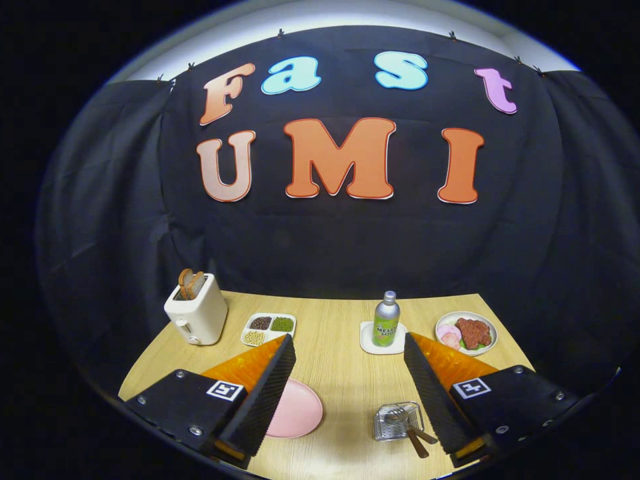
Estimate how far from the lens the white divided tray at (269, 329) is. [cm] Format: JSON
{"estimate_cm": 55.7}
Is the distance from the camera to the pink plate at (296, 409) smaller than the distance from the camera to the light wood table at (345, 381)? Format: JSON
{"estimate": true}
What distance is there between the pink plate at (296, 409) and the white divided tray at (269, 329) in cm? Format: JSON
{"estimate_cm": 28.2}
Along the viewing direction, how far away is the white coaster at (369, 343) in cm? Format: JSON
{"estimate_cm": 49.7}
